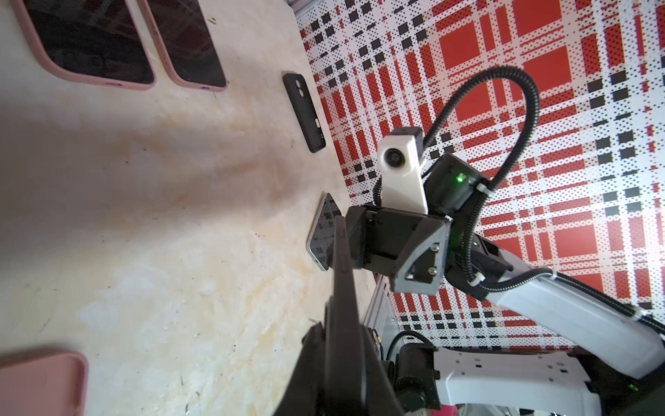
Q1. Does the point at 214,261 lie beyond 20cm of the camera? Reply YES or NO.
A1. YES

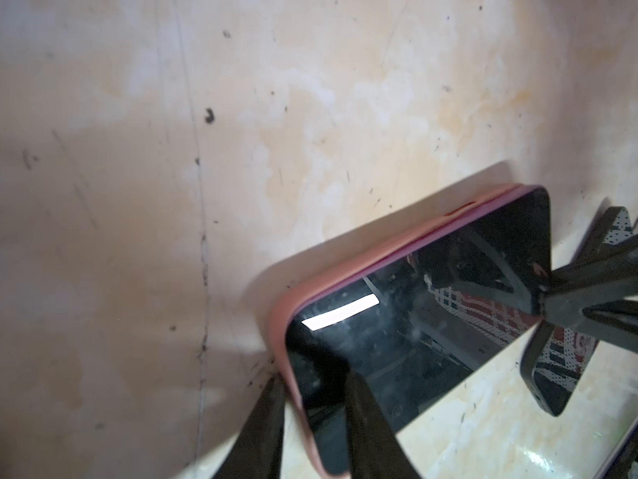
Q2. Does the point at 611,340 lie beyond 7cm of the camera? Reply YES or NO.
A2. YES

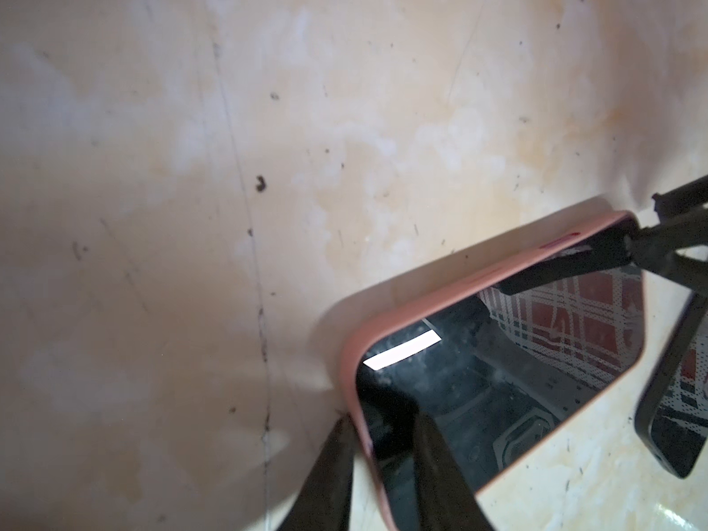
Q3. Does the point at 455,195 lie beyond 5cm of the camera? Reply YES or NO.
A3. YES

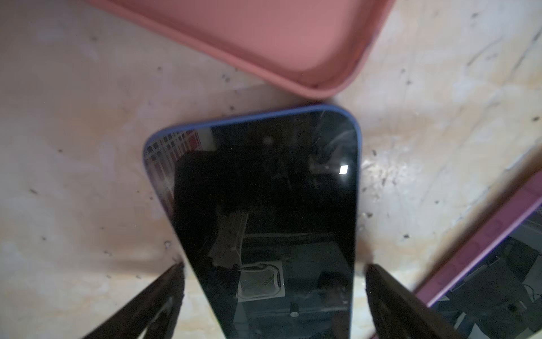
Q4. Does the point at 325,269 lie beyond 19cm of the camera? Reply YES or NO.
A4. NO

